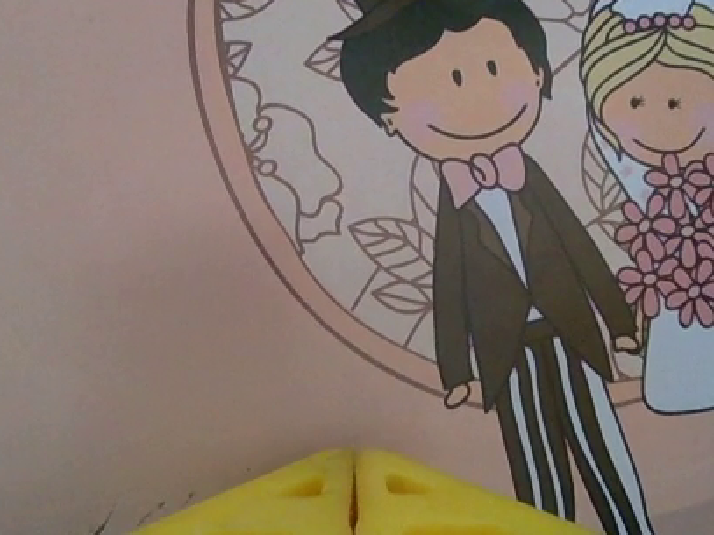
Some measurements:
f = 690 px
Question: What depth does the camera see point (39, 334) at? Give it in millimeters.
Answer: 87 millimeters

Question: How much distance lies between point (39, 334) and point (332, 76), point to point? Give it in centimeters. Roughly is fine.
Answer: 5 centimeters

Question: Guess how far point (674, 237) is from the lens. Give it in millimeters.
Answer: 108 millimeters

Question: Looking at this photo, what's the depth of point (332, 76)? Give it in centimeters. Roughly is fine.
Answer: 10 centimeters

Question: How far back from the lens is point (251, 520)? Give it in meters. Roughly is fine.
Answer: 0.07 meters

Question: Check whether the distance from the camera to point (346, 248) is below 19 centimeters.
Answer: Yes

